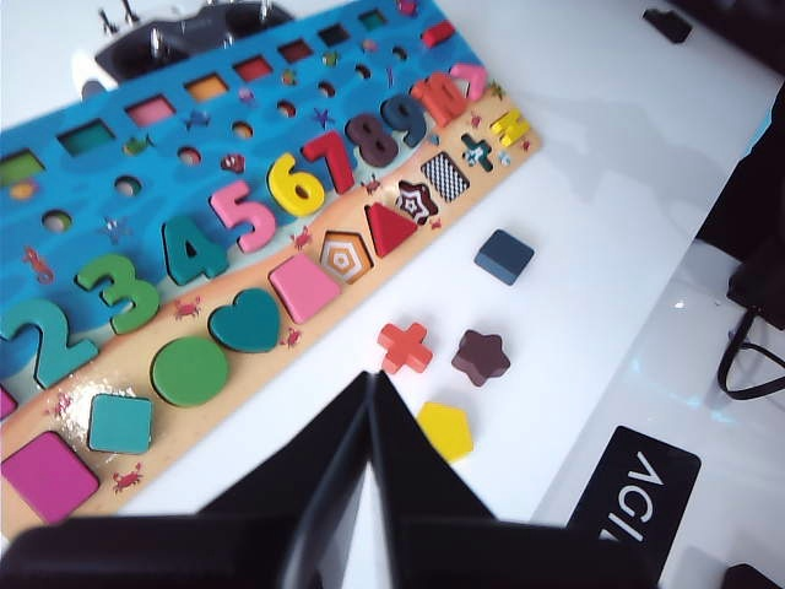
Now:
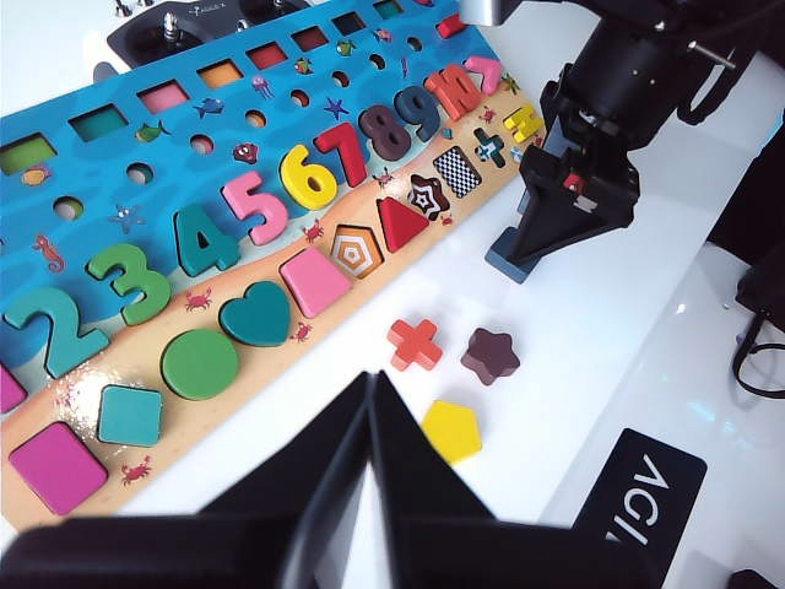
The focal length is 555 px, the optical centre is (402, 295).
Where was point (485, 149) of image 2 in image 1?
[472, 153]
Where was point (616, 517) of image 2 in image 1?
[610, 514]
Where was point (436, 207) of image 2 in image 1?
[424, 212]
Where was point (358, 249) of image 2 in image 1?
[348, 255]
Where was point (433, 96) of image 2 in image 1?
[419, 103]
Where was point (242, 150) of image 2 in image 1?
[229, 160]
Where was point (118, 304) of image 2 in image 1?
[107, 314]
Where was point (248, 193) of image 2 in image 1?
[236, 202]
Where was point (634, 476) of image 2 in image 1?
[628, 473]
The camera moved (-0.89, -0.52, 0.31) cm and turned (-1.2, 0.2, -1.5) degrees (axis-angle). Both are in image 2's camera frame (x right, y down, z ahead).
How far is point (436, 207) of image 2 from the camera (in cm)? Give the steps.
In image 1: (424, 212)
Lens distortion: small
Corrected for the turn = (424, 212) rotated by (1.2, -0.2, 1.5) degrees = (424, 201)
Disparity in x = 424 - 436 = -12 px
Pixels from centre = 424 - 402 = 22 px
Depth = (focal length * move right - pixels from centre * move ahead) / disparity = (555 * (-0.89) - 22 * 0.31) / (-12) = (-493.95 - 6.82) / (-12) = -500.77 / (-12) = 41.7 cm
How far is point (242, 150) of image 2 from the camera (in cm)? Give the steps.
In image 1: (229, 160)
Lens distortion: small
Corrected for the turn = (229, 160) rotated by (1.2, -0.2, 1.5) degrees = (230, 143)
Disparity in x = 230 - 242 = -12 px
Pixels from centre = 230 - 402 = -172 px
Depth = (focal length * move right - pixels from centre * move ahead) / disparity = (555 * (-0.89) - (-172) * 0.31) / (-12) = (-493.95 - (-53.32)) / (-12) = -440.63 / (-12) = 36.7 cm
